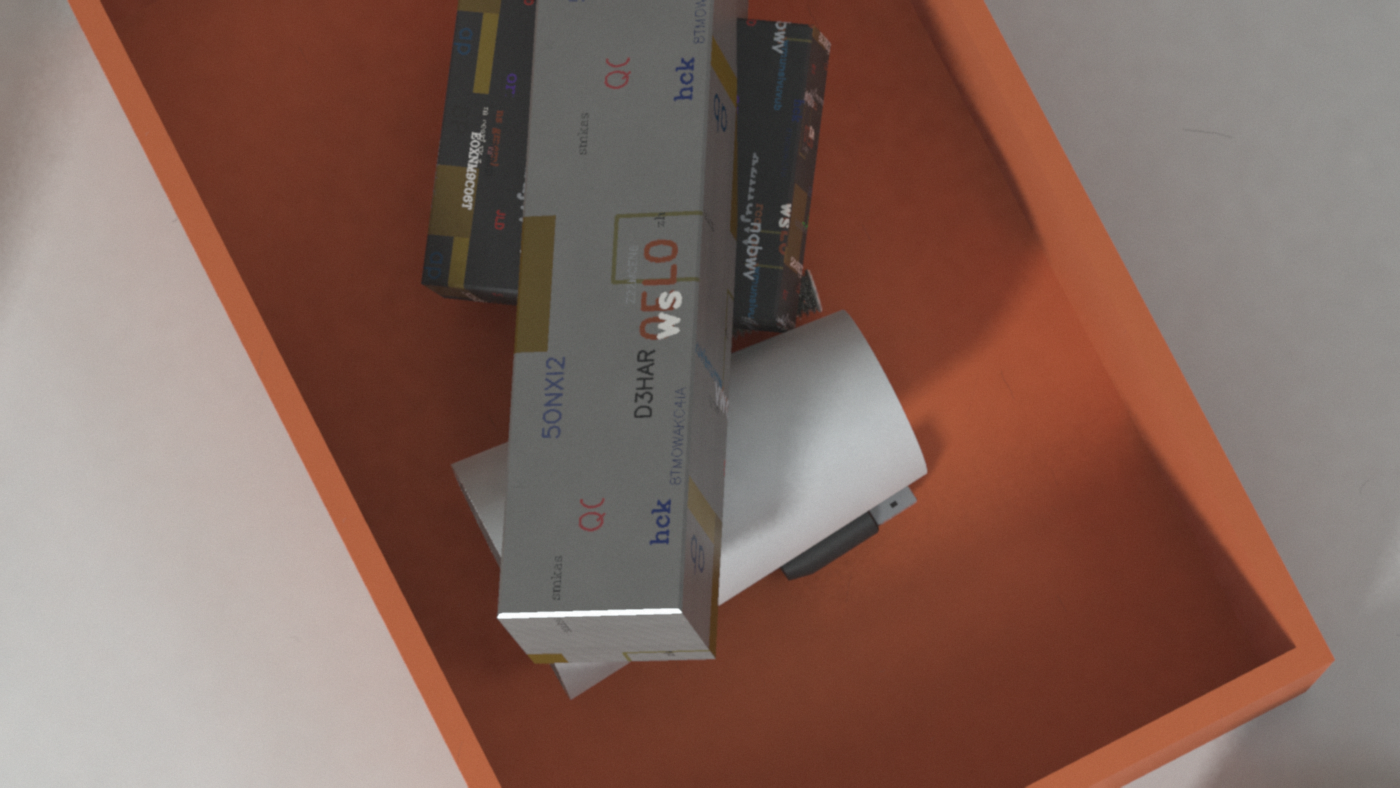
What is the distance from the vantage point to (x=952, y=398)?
1557 mm

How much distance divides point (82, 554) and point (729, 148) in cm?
19.9

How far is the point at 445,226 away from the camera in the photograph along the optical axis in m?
1.527

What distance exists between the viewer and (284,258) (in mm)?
1563

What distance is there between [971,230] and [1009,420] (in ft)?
0.164

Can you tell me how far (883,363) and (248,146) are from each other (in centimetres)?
17.2

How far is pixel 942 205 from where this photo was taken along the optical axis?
61.60 inches

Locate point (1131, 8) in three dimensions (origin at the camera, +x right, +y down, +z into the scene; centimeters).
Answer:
(11.1, -9.9, 157.5)

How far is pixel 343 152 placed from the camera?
5.142 feet

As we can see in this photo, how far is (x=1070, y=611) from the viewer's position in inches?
60.97

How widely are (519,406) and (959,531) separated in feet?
0.462

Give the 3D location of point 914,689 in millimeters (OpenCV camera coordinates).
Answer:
(54, 75, 1546)

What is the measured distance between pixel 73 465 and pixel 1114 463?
266mm

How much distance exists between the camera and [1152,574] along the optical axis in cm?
155.0

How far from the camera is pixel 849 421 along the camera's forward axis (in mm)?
1499

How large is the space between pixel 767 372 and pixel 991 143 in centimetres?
9.7

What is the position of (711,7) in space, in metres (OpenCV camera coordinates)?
(0.003, -0.095, 1.496)

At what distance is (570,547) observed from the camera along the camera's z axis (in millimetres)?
1453
